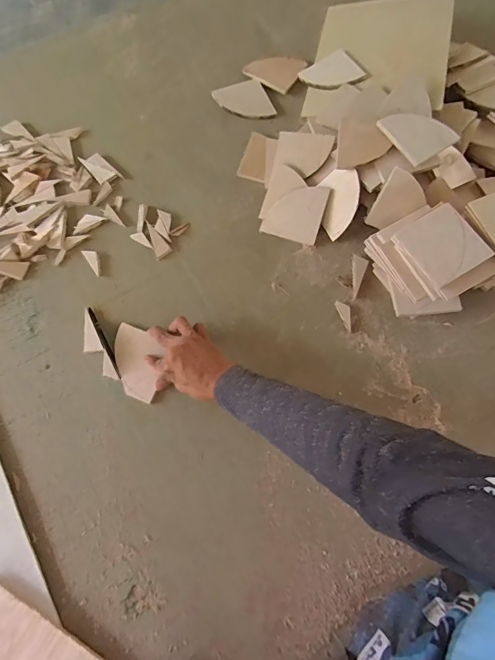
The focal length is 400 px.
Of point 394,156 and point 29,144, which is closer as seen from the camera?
point 394,156

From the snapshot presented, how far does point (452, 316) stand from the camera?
650mm

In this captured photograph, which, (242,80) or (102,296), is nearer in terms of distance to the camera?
(102,296)

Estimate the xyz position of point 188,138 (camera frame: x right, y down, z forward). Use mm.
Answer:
(-112, -362, 749)

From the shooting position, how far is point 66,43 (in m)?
0.836

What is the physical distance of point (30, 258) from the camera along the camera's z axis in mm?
668

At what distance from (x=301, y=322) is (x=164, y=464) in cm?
30.2

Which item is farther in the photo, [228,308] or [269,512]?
[228,308]

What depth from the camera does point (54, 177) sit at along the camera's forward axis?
709 millimetres

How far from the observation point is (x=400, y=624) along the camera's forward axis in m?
0.449

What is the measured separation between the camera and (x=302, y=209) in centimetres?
67.9

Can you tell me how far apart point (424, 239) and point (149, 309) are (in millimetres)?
428

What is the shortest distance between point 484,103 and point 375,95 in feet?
0.701

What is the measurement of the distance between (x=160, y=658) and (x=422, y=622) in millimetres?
324

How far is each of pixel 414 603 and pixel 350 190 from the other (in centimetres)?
58.4

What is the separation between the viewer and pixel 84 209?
0.695m

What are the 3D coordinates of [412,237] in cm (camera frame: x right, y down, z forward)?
(23.0, -12.9, 55.3)

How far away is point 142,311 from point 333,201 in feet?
1.219

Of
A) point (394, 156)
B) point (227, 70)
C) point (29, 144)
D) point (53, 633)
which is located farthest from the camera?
point (227, 70)

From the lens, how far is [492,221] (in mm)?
565

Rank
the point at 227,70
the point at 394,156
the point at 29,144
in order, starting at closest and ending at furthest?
the point at 394,156 < the point at 29,144 < the point at 227,70

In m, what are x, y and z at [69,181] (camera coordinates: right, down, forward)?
(-0.319, -0.267, 0.712)

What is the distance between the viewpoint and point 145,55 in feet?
2.664
